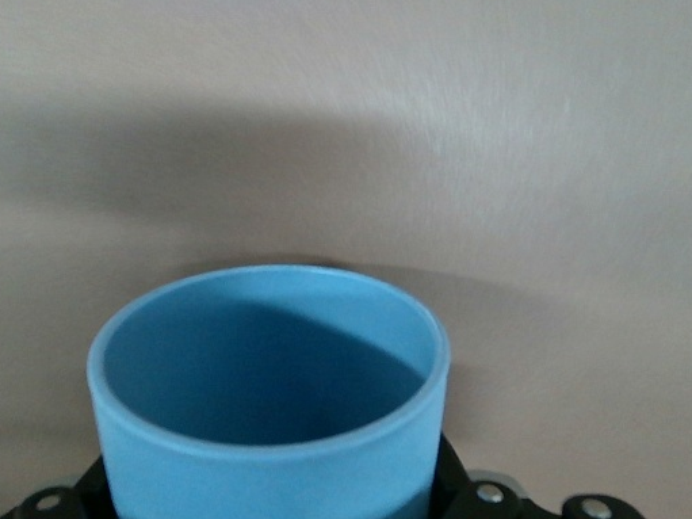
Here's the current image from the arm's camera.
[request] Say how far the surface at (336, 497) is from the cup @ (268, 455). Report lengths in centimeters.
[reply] Approximately 1.6 centimeters
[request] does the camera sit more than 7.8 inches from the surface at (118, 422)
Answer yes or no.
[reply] No
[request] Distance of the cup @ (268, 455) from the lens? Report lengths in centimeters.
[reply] Approximately 8.8 centimeters
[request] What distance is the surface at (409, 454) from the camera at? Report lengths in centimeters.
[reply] Approximately 10.1 centimeters
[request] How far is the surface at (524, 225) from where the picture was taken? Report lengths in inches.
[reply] Approximately 6.4 inches
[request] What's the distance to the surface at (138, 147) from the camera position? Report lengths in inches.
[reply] Approximately 6.1 inches
